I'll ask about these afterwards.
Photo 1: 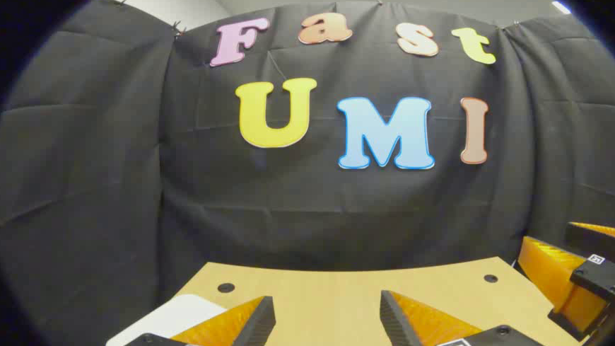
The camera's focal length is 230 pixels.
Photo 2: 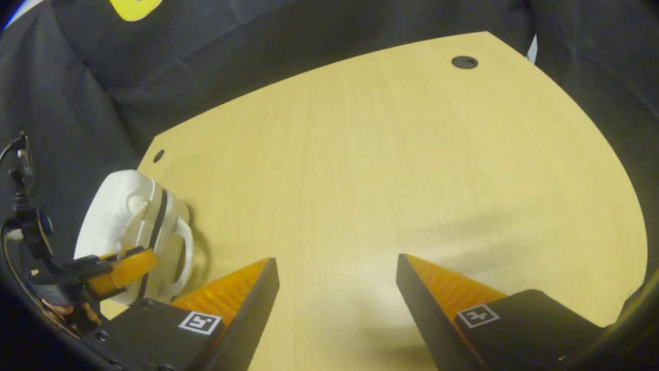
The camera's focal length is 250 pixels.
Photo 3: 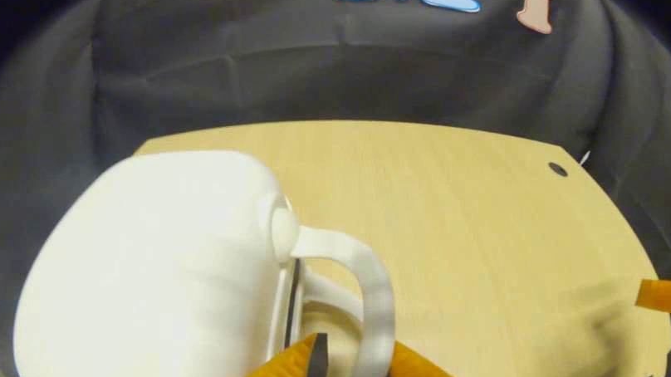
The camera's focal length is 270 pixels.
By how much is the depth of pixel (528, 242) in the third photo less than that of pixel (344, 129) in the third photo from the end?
70.6 cm

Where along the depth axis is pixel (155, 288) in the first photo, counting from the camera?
96.0 cm

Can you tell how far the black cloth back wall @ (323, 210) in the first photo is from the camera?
102.7 cm

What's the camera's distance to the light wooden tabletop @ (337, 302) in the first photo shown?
58.4 cm

